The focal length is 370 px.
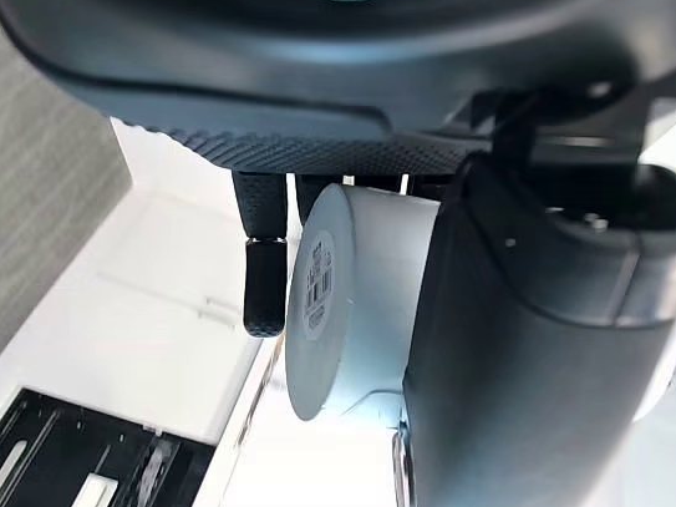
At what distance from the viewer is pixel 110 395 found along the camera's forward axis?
1.181m

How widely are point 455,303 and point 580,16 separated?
1.35 inches

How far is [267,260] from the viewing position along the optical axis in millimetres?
143

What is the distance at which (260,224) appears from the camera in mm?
140

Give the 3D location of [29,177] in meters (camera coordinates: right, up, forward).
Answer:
(-0.874, 0.212, 1.101)

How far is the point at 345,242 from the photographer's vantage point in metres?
0.087

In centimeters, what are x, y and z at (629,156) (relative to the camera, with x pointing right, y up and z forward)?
(3.5, 1.2, 4.4)

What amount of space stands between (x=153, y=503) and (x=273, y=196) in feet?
4.254

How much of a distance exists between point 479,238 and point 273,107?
1.24 inches

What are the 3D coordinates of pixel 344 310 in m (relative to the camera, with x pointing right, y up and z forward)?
(0.001, -0.013, 0.080)

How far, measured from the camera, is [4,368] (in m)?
1.170

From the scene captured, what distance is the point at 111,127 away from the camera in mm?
1366

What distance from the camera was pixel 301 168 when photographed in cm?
10.1

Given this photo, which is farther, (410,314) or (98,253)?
(98,253)

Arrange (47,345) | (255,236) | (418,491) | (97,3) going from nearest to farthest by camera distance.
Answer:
(97,3) → (418,491) → (255,236) → (47,345)

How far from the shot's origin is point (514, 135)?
0.047m

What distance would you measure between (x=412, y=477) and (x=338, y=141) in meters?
0.068

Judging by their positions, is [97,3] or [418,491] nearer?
[97,3]

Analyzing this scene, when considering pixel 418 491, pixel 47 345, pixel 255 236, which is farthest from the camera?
pixel 47 345

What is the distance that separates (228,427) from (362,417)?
4.136 ft

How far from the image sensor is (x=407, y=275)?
8.0cm

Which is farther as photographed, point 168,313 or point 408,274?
point 168,313

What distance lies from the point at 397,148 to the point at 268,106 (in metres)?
0.038
